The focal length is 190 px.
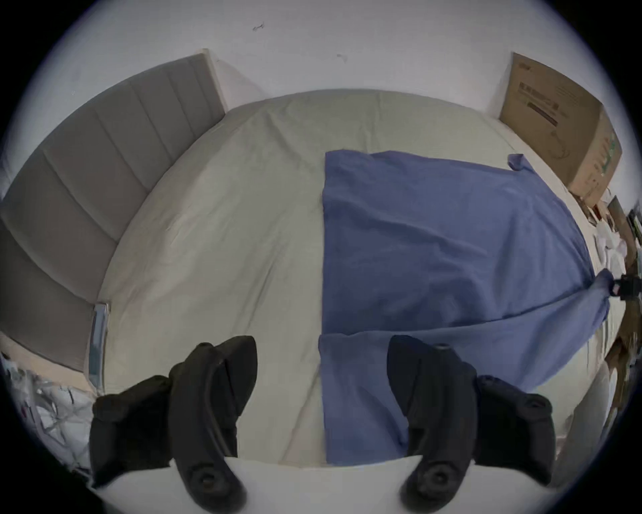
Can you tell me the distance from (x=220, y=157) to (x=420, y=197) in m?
0.413

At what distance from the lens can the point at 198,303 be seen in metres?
0.182

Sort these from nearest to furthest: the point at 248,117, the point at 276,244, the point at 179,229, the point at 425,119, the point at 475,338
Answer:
the point at 475,338, the point at 276,244, the point at 179,229, the point at 425,119, the point at 248,117

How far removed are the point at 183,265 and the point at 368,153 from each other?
0.337 meters

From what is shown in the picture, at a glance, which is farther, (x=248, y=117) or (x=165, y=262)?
(x=248, y=117)

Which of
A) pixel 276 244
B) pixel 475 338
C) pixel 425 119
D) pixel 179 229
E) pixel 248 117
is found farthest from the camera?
pixel 248 117

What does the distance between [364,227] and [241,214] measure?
163 millimetres

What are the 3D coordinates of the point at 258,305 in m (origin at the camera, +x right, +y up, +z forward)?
(-0.061, -0.046, 0.176)

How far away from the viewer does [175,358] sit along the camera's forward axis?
0.149 metres

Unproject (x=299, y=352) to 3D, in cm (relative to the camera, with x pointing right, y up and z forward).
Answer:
(-1.9, -8.2, 15.1)

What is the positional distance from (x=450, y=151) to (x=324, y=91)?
64.0 centimetres

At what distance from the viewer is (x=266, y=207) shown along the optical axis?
0.797ft

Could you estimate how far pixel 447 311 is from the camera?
0.493 feet

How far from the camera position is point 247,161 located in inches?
12.58

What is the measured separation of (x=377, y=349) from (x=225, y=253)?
194 mm

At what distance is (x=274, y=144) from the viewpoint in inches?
13.61

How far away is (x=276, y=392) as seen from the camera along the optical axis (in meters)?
0.134

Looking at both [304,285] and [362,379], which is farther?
[304,285]

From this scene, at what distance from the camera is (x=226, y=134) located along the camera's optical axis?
1.464 feet

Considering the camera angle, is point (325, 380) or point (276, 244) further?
point (276, 244)

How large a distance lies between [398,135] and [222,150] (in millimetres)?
406

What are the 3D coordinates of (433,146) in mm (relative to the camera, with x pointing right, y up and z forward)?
(230, 228, 302)

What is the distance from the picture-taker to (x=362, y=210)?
0.729 ft
